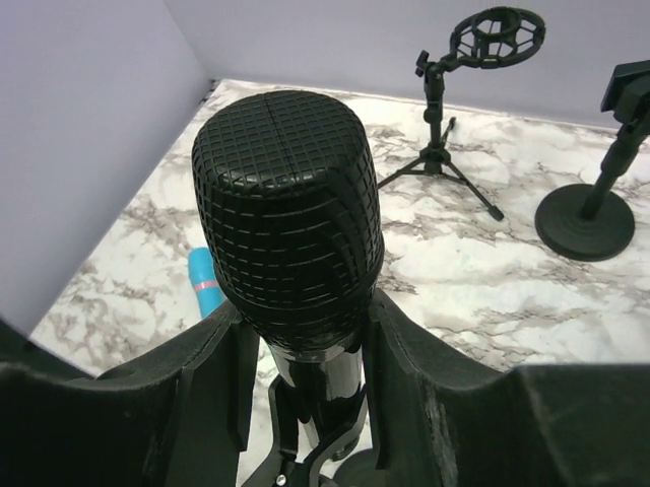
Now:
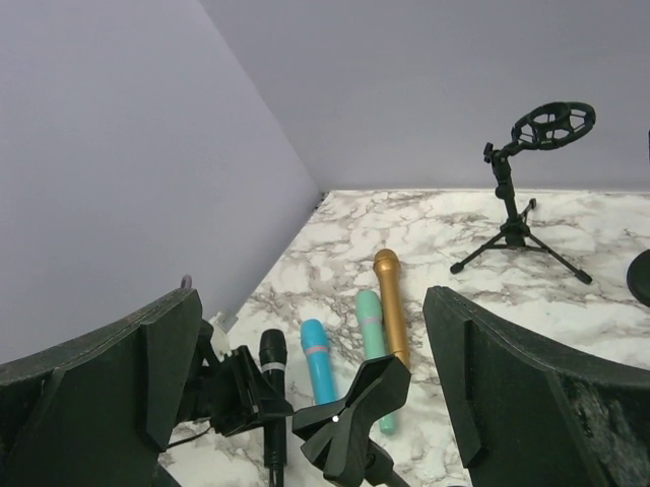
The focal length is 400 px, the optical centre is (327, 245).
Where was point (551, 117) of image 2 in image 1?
[496, 25]
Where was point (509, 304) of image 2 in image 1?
[420, 238]
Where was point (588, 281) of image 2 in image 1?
[500, 218]
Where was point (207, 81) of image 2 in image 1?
out of view
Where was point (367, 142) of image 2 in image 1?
[269, 22]
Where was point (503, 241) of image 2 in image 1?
[421, 168]
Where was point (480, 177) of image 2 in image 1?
[402, 83]
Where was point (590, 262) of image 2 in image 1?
[503, 196]
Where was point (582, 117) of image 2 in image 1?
[531, 31]
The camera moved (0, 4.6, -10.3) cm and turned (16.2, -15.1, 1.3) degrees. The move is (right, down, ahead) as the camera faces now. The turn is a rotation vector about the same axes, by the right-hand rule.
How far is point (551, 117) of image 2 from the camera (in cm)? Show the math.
Same point in image 1: (496, 25)
Lens distortion: small
Without the rotation = (496, 25) rotated by (-16.2, 15.1, -1.3) degrees = (605, 130)
Disparity in x = 605 - 551 = 54 px
Pixels from centre = 605 - 327 = 278 px
Depth = (focal length * move right - pixels from centre * move ahead) / disparity = (400 * 0 - 278 * (-10.3)) / 54 = (0 - (-2863.4)) / 54 = 2863.4 / 54 = 53.0 cm
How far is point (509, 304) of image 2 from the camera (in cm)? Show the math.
Same point in image 1: (420, 238)
Lens distortion: small
Without the rotation = (420, 238) rotated by (-16.2, 15.1, -1.3) degrees = (549, 356)
Disparity in y = 356 - 304 = 52 px
Pixels from centre = 356 - 245 = 111 px
Depth = (focal length * move down - pixels from centre * move ahead) / disparity = (400 * 4.6 - 111 * (-10.3)) / 52 = (1840 - (-1143.3)) / 52 = 2983.3 / 52 = 57.4 cm
